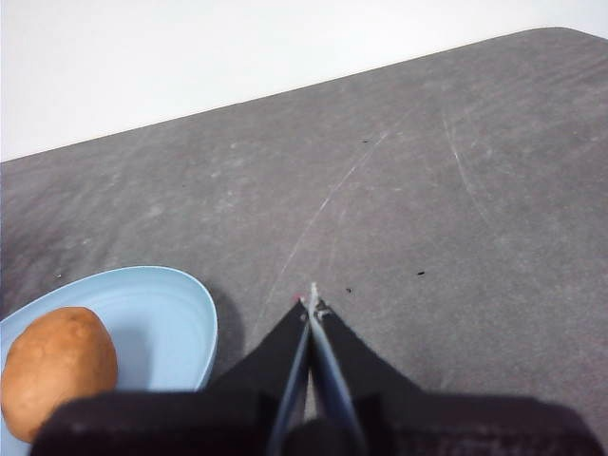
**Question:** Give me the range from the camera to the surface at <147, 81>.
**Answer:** 733 mm

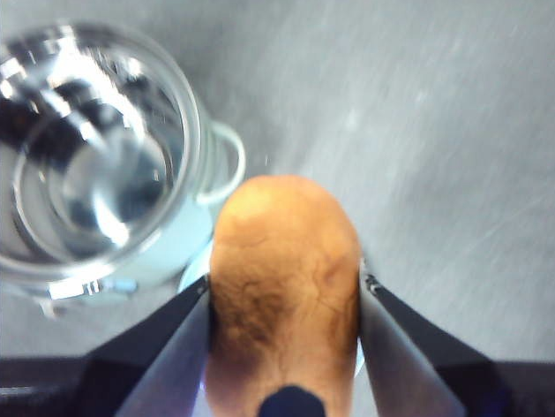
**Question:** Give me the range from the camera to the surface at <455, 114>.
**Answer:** 466 mm

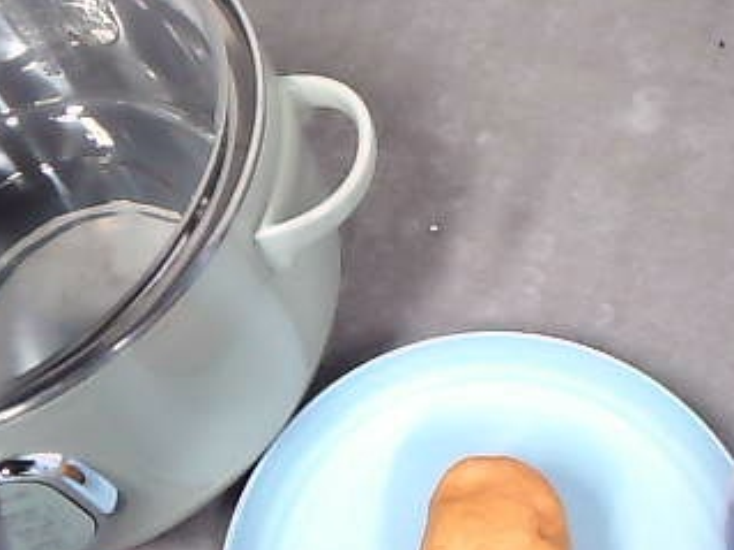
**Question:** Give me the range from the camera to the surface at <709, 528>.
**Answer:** 384 mm

